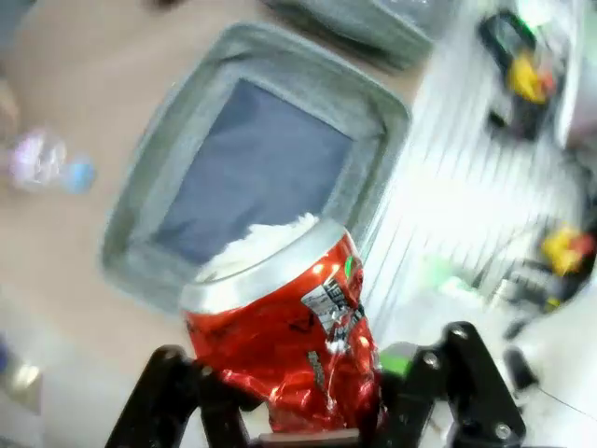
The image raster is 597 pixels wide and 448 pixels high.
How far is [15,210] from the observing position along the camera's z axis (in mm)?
329

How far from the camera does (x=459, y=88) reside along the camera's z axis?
0.560 meters

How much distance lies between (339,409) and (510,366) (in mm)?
305

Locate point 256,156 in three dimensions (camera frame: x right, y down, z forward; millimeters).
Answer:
(-46, -80, 367)

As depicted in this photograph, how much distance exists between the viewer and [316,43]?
37.9 centimetres

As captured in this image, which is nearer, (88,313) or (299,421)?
(299,421)

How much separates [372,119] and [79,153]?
1.150 feet

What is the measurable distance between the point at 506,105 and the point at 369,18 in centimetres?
44.9

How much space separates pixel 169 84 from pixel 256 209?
0.184 meters

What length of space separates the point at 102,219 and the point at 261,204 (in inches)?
7.45

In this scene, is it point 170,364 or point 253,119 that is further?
point 253,119

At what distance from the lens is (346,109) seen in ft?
1.214

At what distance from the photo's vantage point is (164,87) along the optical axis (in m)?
0.355

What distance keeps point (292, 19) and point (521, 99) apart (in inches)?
17.79

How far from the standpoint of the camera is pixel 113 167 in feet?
1.145

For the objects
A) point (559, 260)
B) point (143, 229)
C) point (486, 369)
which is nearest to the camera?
point (486, 369)

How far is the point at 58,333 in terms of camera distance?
340 millimetres

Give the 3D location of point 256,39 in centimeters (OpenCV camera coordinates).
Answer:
(-4.5, -20.1, 31.9)

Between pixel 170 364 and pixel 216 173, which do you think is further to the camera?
pixel 216 173

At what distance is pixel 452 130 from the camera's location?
55.6 cm

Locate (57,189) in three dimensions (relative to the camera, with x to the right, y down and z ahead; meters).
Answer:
(-0.295, -0.048, 0.339)

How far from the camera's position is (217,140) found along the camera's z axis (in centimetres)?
35.9

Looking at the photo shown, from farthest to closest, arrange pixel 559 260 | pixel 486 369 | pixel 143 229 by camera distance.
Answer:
pixel 559 260, pixel 143 229, pixel 486 369
